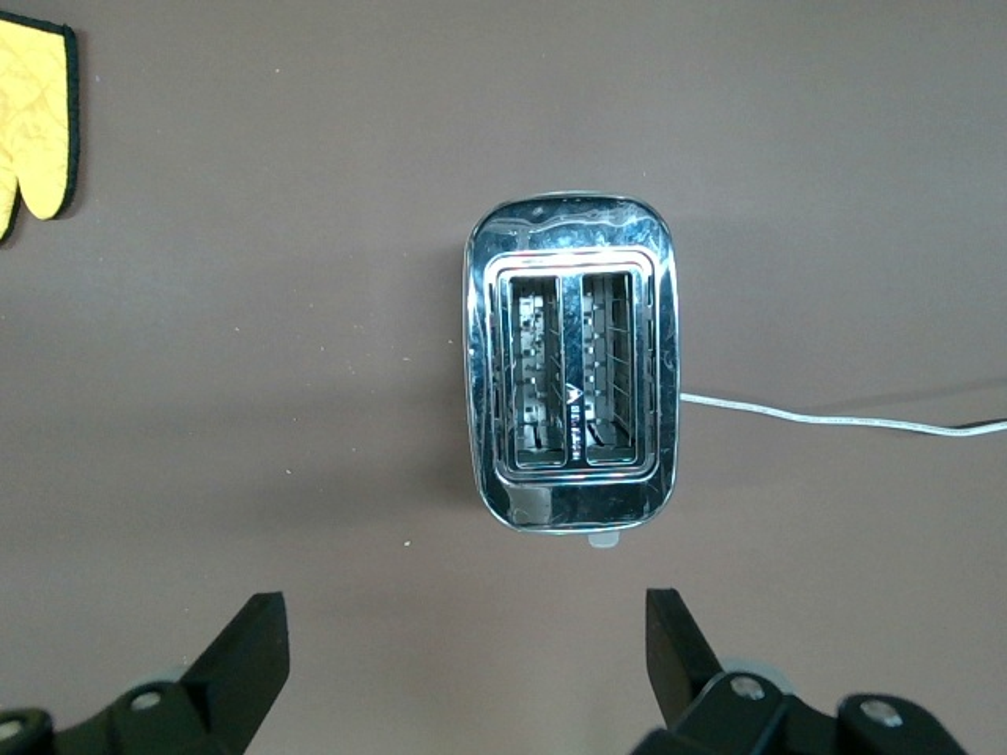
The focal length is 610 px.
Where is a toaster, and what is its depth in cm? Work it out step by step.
Location: (571, 378)
Edges: (567, 193), (577, 531)
Size in the image = √((577 - 567)² + (531 - 193)²) = 338 px
True size ≈ 24.5 cm
Distance from the camera = focal length · true size / size in the image = 610 · 24.5 / 338 = 44.2 cm
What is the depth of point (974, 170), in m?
0.590
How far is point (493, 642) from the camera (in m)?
0.651
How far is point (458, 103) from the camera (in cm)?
59.0
